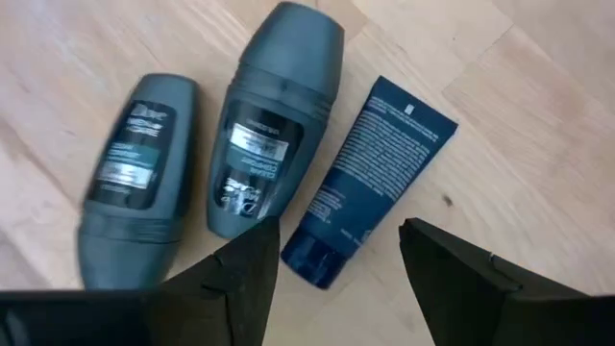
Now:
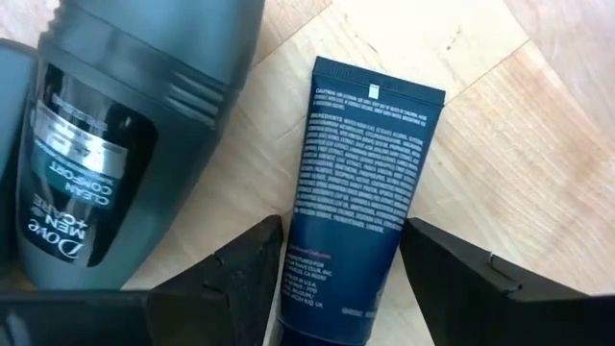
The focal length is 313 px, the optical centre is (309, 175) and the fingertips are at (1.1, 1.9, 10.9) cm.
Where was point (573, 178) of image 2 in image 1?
[562, 119]
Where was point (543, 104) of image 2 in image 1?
[531, 67]
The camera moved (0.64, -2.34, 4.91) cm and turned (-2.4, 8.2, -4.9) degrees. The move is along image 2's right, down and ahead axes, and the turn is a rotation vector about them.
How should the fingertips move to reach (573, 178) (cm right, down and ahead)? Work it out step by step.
Match in image 1: (562, 119)
Lens distortion: small
Without the rotation = (562, 119) rotated by (2.4, -8.2, 4.9) degrees = (500, 130)
Disparity in x = 500 - 573 = -73 px
Pixels from centre = 500 - 309 = 191 px
Depth = (focal length · move right - pixels from centre · move ahead) / disparity = (313 · 0.64 - 191 · 4.91) / (-73) = (200.32 - 937.81) / (-73) = -737.49 / (-73) = 10.1 cm
Right of the camera = (x - centre x) · depth / focal length = (573 - 309) · 10.1 / 313 = 8.5 cm
Down from the camera = (y - centre y) · depth / focal length = (178 - 175) · 10.1 / 313 = 0.1 cm
From the fingertips = (right, down, depth) - fingertips = (8.5, 0.1, 10.1) - (1.1, 1.9, 10.9) = (7.4, -1.8, -0.8) cm
Is that point where the fingertips would close? no
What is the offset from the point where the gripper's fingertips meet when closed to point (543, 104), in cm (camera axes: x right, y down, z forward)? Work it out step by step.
Match in image 1: (531, 67)
Lens distortion: small
Without the rotation = (531, 67) rotated by (2.4, -8.2, 4.9) degrees = (480, 78)
Disparity in x = 480 - 543 = -63 px
Pixels from centre = 480 - 309 = 171 px
Depth = (focal length · move right - pixels from centre · move ahead) / disparity = (313 · 0.64 - 171 · 4.91) / (-63) = (200.32 - 839.61) / (-63) = -639.29 / (-63) = 10.1 cm
Right of the camera = (x - centre x) · depth / focal length = (543 - 309) · 10.1 / 313 = 7.6 cm
Down from the camera = (y - centre y) · depth / focal length = (104 - 175) · 10.1 / 313 = -2.3 cm
From the fingertips = (right, down, depth) - fingertips = (7.6, -2.3, 10.1) - (1.1, 1.9, 10.9) = (6.5, -4.2, -0.8) cm
Is that point where the fingertips would close? no
